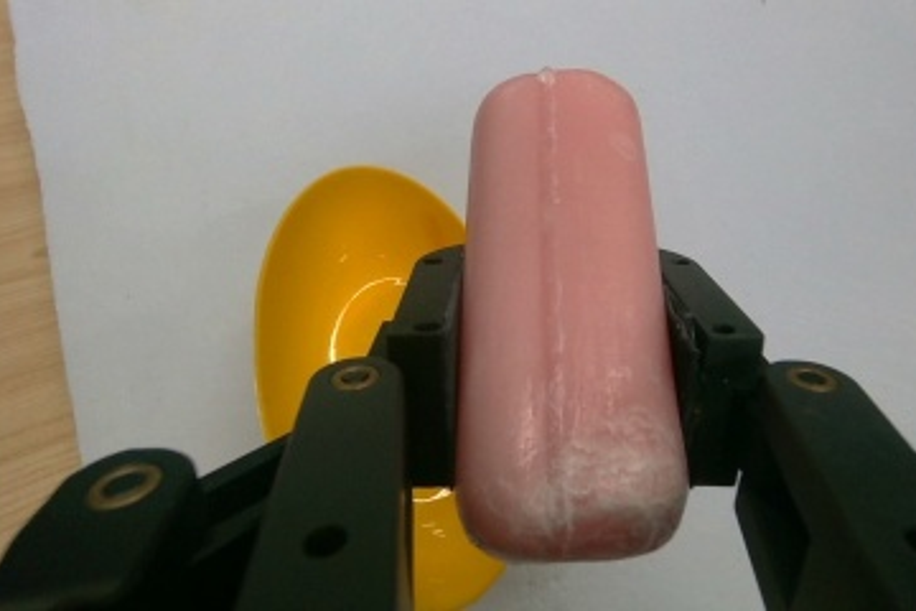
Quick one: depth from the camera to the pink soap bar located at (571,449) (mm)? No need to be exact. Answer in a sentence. From where the picture was taken, the pink soap bar located at (571,449) is about 74 mm away.
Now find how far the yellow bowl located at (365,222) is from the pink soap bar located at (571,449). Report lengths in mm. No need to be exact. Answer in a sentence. The distance from the pink soap bar located at (571,449) to the yellow bowl located at (365,222) is 128 mm.
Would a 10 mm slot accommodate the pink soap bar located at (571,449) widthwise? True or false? False
